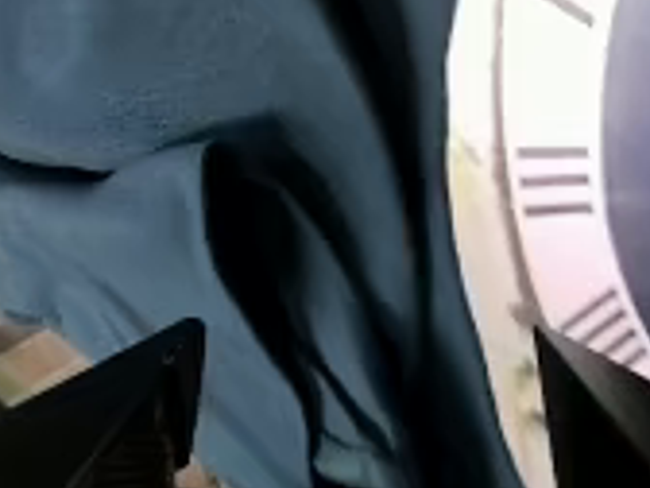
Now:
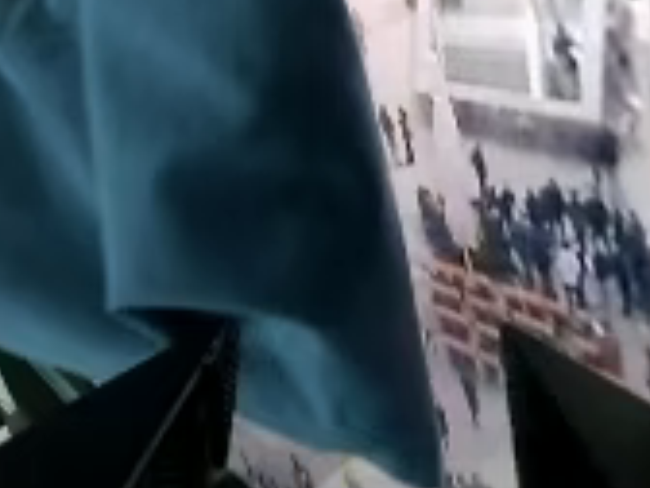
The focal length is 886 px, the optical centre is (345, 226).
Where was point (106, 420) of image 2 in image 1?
on the gripper
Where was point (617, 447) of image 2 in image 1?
on the gripper
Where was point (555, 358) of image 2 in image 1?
on the gripper
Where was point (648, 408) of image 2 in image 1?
on the gripper
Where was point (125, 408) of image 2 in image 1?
on the gripper
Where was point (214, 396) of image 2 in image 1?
on the gripper
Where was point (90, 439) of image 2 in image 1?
on the gripper
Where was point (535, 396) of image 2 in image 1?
on the gripper
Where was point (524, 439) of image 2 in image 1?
on the gripper
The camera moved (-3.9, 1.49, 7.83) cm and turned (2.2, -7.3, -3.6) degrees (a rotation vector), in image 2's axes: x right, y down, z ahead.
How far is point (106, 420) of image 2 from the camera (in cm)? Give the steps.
In image 1: it moves with the camera, so can't triangulate
Depth by eye ≈ 14.1 cm
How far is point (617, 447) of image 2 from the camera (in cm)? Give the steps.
In image 1: it moves with the camera, so can't triangulate
Depth by eye ≈ 13.7 cm
